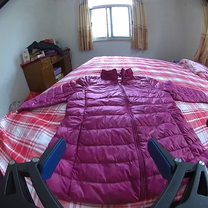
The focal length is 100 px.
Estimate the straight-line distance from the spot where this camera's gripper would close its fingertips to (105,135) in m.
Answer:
0.117

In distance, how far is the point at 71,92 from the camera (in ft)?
1.348

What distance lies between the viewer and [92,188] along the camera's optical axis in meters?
0.143

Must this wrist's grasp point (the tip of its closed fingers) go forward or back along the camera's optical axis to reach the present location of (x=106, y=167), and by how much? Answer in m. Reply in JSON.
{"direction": "forward", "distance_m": 0.050}

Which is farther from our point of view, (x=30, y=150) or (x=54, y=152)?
(x=30, y=150)

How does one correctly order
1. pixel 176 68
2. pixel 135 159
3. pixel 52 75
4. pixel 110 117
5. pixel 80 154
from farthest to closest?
pixel 52 75
pixel 176 68
pixel 110 117
pixel 80 154
pixel 135 159

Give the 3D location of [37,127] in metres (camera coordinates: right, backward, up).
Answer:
(-0.224, -0.269, -0.072)

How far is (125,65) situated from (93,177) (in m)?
0.883

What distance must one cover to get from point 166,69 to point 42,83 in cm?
183.1

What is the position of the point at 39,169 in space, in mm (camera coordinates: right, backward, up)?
(-54, -54, -52)

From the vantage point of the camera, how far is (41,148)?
20.3cm

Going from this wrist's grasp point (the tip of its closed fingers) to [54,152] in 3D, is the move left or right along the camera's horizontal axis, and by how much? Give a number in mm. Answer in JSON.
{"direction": "left", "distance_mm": 52}

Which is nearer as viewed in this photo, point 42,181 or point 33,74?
point 42,181

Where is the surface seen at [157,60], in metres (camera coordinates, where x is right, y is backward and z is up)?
(0.764, -1.185, 0.642)

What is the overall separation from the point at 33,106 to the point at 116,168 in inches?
16.34

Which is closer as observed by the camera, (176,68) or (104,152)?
(104,152)

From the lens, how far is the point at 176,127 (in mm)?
227

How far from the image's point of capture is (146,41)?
169.3cm

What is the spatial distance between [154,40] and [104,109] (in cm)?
230.2

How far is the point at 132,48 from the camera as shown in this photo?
1.940 m

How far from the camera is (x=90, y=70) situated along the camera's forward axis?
2.341ft

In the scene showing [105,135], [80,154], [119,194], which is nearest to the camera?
[119,194]

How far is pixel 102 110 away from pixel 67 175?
21.3 cm

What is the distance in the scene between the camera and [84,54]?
2.186 m

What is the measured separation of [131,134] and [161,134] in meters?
0.084

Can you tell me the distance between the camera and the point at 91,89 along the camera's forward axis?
42.9 centimetres

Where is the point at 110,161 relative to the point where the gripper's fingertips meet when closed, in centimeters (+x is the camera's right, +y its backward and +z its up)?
(1.1, -5.9, -8.0)
